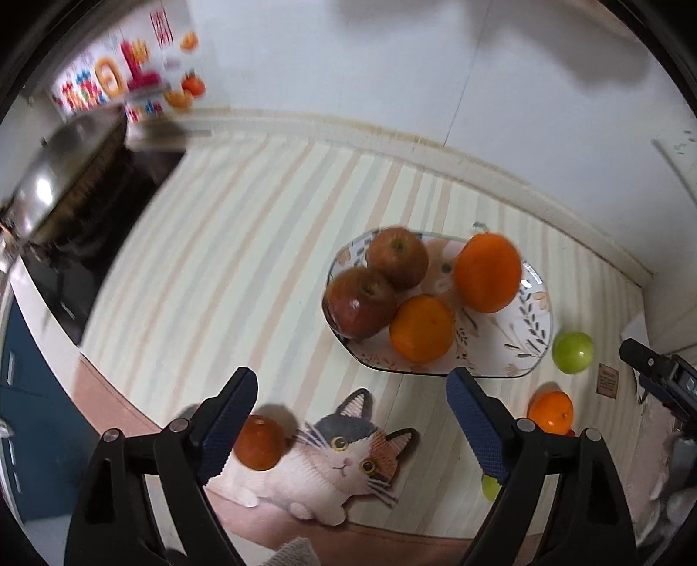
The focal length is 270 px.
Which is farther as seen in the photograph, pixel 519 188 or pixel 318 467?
pixel 519 188

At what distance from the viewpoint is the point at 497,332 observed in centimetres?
28.0

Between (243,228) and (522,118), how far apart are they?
1.300 feet

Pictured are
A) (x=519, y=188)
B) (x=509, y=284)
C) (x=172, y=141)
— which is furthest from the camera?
(x=172, y=141)

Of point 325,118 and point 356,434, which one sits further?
point 325,118

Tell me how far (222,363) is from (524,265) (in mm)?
385

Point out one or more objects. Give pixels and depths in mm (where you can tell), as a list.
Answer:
- patterned plate (528, 335): 274 mm
- striped counter mat (245, 244): 319 mm
- dark orange tangerine (261, 441): 200 mm
- black hob (87, 270)
- big orange (488, 272): 230 mm
- steel wok (61, 174)

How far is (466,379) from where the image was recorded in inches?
3.78

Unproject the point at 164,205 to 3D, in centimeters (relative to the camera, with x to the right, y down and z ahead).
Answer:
(-30.3, -14.7, 34.3)

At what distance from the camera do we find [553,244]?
337 mm

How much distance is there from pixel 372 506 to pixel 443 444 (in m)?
0.103

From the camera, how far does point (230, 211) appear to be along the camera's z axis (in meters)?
0.337

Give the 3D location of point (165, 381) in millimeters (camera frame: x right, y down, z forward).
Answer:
(-224, 105, 256)

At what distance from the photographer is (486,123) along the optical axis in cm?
26.5

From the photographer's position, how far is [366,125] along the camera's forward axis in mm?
342

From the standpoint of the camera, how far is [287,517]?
0.210 meters

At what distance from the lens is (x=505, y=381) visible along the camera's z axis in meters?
0.268

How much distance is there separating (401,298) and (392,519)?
251mm
